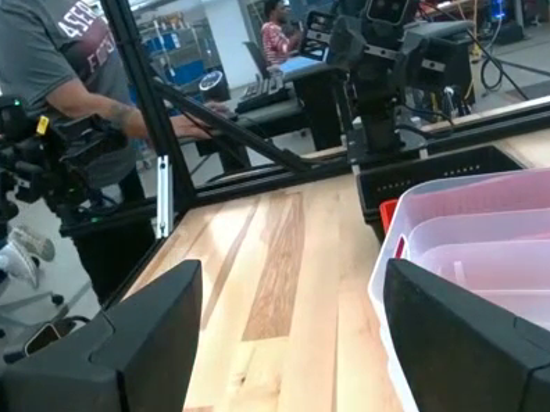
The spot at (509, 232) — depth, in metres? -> 0.322 metres
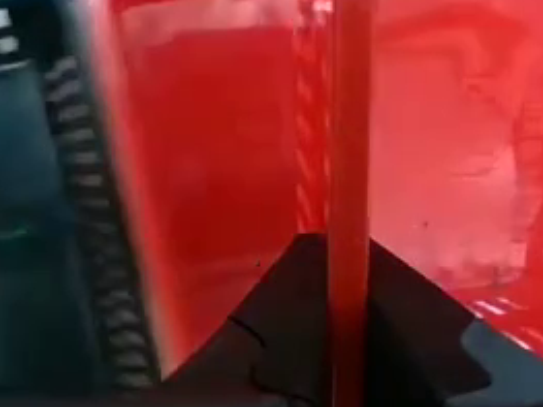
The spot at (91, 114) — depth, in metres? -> 0.179 metres
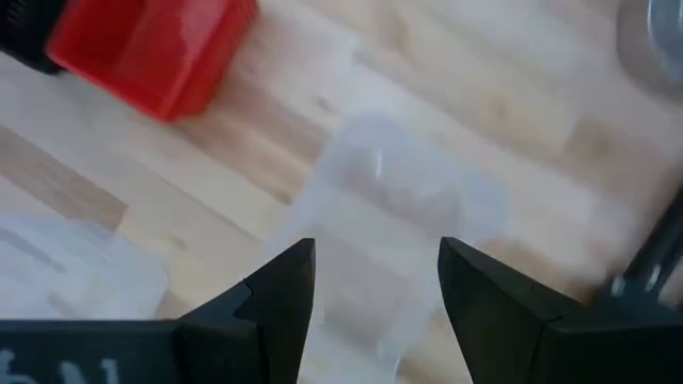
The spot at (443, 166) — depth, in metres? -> 0.332 metres
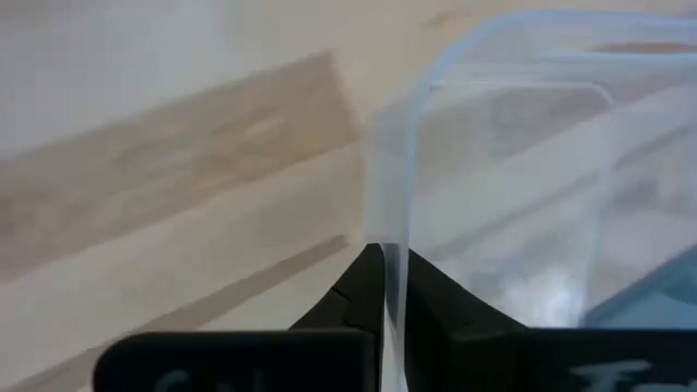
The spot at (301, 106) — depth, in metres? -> 0.173 metres
